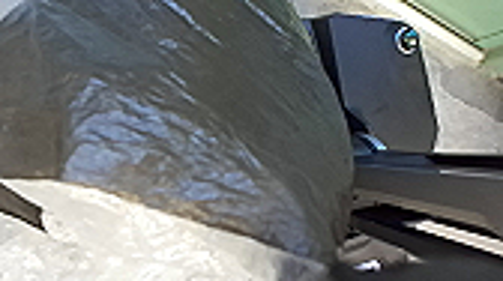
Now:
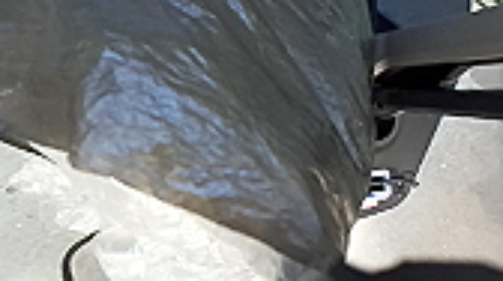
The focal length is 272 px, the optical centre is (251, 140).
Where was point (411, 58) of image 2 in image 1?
[374, 194]
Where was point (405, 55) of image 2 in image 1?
[369, 190]
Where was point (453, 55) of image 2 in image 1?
[411, 202]
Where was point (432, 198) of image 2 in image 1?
hidden
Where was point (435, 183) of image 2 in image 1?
hidden
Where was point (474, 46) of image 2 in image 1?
[428, 201]
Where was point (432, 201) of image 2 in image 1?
hidden
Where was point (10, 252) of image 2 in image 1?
out of view
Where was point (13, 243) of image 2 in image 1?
out of view
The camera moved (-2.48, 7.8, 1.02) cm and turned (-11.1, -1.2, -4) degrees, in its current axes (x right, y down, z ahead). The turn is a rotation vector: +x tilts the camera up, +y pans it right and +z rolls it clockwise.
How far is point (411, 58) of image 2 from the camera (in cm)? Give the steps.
Same point in image 1: (374, 194)
Lens distortion: small
With the camera's turn undone = (374, 194) rotated by (11.1, 1.2, 4) degrees = (376, 149)
Parallax in y = 149 - 58 = 91 px
Pixels from centre = 149 - 140 = 9 px
Depth = (focal length · move down - pixels from centre · move ahead) / parallax = (272 · 7.8 - 9 · 1.02) / 91 = (2121.6 - 9.18) / 91 = 2112.42 / 91 = 23.2 cm
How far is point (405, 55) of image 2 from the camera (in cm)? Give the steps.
Same point in image 1: (369, 190)
Lens distortion: small
With the camera's turn undone = (369, 190) rotated by (11.1, 1.2, 4) degrees = (372, 145)
Parallax in y = 145 - 55 = 90 px
Pixels from centre = 145 - 140 = 5 px
Depth = (focal length · move down - pixels from centre · move ahead) / parallax = (272 · 7.8 - 5 · 1.02) / 90 = (2121.6 - 5.1) / 90 = 2116.5 / 90 = 23.5 cm
